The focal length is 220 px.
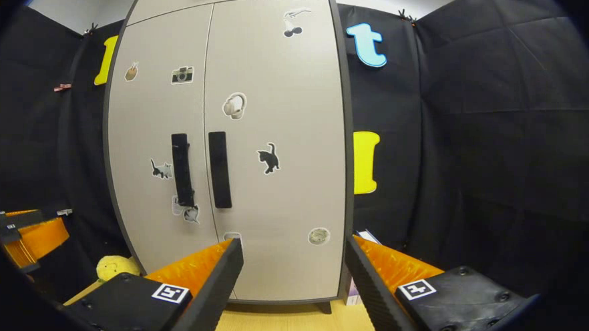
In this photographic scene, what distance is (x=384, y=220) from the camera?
3.258 ft

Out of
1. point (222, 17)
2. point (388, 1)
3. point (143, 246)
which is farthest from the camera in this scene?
point (388, 1)

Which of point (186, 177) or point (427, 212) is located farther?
point (427, 212)

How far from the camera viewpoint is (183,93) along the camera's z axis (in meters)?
0.34

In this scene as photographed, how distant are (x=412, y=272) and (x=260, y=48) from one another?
411 millimetres

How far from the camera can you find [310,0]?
316 mm

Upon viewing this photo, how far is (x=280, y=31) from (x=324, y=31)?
0.08 m

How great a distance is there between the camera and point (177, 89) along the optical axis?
33.5 cm

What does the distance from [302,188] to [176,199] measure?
0.25 meters

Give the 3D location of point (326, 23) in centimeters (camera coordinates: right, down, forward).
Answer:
(6.4, -31.0, 32.7)

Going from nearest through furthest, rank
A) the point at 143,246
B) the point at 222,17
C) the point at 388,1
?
the point at 222,17, the point at 143,246, the point at 388,1

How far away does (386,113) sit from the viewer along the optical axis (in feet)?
2.92

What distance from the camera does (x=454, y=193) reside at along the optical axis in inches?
29.96

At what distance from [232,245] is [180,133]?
29.9cm

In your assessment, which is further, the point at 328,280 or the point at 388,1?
the point at 388,1

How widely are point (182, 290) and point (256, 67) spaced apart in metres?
0.38

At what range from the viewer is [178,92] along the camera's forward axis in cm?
33.6

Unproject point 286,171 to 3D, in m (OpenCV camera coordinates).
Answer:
(-0.014, 0.013, 0.373)

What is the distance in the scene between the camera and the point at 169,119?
1.130ft

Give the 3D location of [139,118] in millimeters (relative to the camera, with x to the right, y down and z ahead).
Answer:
(-311, -98, 338)

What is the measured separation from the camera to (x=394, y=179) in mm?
952

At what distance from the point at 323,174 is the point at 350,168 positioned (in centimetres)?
5.1
